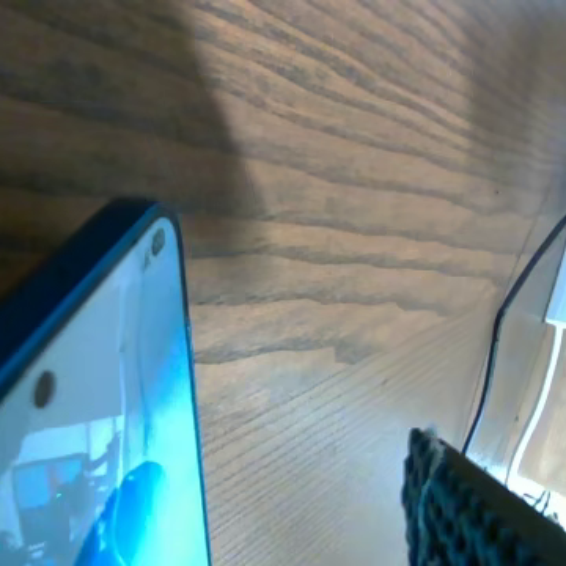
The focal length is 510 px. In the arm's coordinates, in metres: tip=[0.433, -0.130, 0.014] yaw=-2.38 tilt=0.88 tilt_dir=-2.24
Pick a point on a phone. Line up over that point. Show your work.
Phone: pixel (27, 464)
Going straight down, the gripper lands at: (187, 431)
Gap right in the image ~ -0.037 m
Gap up in the image ~ 0.020 m, ignoring height (the point only appears below the landing spot because of the viewpoint)
Image right, in the arm's axes = (cos(yaw), sin(yaw)) = (cos(-2.38), sin(-2.38)) = (-0.724, -0.690)
Image up, in the arm's axes = (-sin(yaw), cos(yaw)) = (0.690, -0.724)
Move = gap right * image right + gap up * image up = -0.037 * (-0.724, -0.690) + 0.020 * (0.690, -0.724) = (0.041, 0.011) m
Goal = tip + move = (0.433, -0.130) + (0.041, 0.011) = (0.474, -0.119) m
Length of the move = sqrt(0.041**2 + 0.011**2) = 0.042 m
Lined up to begin with (within 0.02 m)? 0.042 >= 0.02, so no
